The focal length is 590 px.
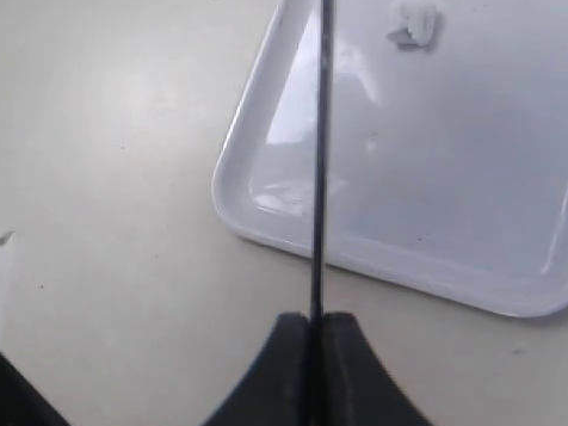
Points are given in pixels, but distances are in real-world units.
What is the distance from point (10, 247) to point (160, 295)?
10.6cm

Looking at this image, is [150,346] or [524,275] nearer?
[524,275]

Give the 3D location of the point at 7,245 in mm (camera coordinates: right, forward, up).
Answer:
(-162, 360, -19)

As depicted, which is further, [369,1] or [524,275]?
[369,1]

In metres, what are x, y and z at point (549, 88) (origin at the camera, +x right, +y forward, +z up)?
(0.129, 0.278, 0.060)

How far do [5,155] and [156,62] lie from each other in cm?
11.2

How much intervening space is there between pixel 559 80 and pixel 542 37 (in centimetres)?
2.5

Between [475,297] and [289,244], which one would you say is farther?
[289,244]

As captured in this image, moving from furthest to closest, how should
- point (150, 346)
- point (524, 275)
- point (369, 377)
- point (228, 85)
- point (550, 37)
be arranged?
point (228, 85) → point (150, 346) → point (550, 37) → point (524, 275) → point (369, 377)

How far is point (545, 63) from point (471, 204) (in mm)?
80

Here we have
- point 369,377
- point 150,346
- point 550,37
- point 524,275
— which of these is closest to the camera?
point 369,377

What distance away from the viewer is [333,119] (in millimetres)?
312

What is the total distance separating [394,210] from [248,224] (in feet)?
0.249

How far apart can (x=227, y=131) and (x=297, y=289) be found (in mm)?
99

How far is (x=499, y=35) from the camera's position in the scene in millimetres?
293

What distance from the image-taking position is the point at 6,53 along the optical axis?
404 millimetres

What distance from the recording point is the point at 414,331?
270 millimetres

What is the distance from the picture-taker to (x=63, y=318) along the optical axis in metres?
0.334

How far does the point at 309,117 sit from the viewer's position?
0.317 m

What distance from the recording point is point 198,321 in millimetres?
307

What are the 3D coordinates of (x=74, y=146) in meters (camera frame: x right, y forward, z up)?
(-0.126, 0.364, 0.040)

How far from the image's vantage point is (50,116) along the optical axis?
377 mm

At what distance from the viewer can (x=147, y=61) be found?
364 millimetres
